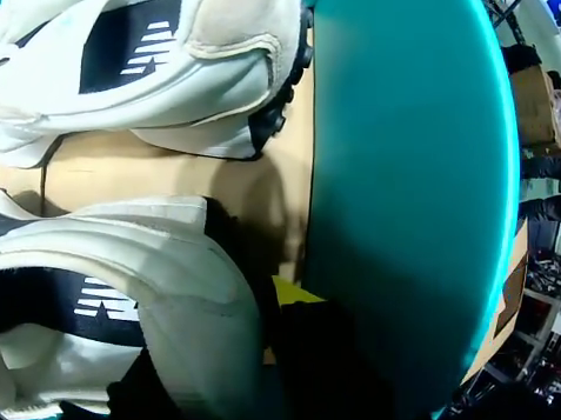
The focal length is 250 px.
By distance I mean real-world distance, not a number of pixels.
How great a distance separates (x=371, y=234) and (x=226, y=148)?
9.3 cm

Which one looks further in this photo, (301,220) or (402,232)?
(301,220)

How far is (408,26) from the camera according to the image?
56mm

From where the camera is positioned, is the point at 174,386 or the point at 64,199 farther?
the point at 64,199

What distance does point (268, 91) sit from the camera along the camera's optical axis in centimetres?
8.9

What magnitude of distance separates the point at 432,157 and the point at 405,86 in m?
0.026

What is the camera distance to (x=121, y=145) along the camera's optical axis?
141mm

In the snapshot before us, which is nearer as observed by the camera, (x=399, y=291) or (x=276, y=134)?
(x=399, y=291)

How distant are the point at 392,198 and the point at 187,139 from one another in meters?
0.105

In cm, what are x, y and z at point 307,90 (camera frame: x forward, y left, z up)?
(15.9, -2.1, 8.3)

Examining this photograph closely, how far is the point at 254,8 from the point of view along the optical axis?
4.8 centimetres

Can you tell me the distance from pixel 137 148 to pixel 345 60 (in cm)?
14.0

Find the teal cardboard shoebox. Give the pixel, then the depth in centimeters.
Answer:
(409,153), 6.8 centimeters

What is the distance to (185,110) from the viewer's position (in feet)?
0.245

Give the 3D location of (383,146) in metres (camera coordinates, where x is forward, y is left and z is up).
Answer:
(0.082, -0.038, 0.022)

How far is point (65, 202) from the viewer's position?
13.7cm

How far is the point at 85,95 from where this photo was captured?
0.056m

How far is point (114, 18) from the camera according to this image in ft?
0.267
